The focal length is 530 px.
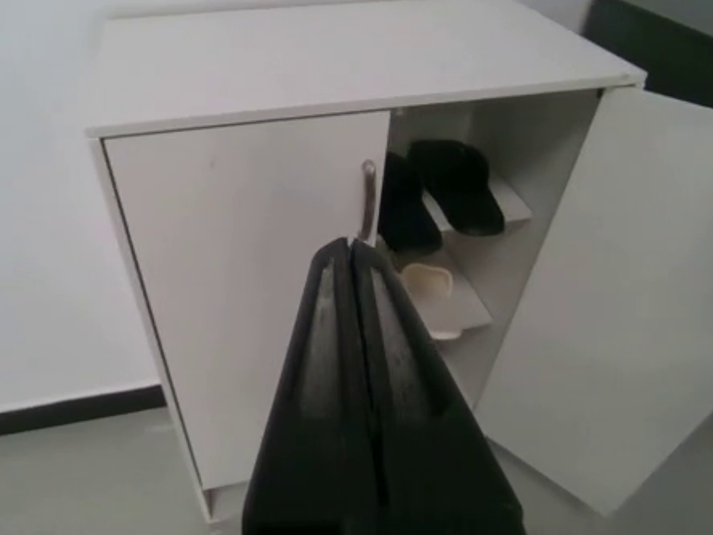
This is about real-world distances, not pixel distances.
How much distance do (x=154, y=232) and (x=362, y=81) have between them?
8.74 inches

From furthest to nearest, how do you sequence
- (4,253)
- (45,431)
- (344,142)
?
(45,431), (4,253), (344,142)

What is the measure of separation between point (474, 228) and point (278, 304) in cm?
25.4

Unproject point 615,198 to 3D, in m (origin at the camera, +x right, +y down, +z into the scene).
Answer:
(0.269, -0.072, 0.577)

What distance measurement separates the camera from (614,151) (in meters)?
0.553

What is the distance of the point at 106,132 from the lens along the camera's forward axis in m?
0.371

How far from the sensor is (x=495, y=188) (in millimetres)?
734

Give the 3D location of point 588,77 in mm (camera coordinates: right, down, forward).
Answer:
(205, -169, 492)

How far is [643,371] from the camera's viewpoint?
0.657 metres

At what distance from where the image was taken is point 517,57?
0.523 metres

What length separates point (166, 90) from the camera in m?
0.418

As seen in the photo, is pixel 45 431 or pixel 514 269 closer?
pixel 514 269

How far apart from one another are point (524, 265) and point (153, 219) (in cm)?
49.2

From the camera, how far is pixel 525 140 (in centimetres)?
68.6

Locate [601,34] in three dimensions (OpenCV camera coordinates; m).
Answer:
(0.327, -0.313, 0.745)

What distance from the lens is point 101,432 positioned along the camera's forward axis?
968mm

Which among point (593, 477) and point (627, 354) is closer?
point (627, 354)

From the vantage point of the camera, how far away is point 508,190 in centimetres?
72.8

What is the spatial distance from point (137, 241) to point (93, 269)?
38.9 cm

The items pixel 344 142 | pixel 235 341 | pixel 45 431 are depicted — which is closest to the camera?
pixel 344 142

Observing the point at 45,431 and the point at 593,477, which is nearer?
the point at 593,477

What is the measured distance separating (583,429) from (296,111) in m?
0.613

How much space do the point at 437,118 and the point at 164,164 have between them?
0.492m
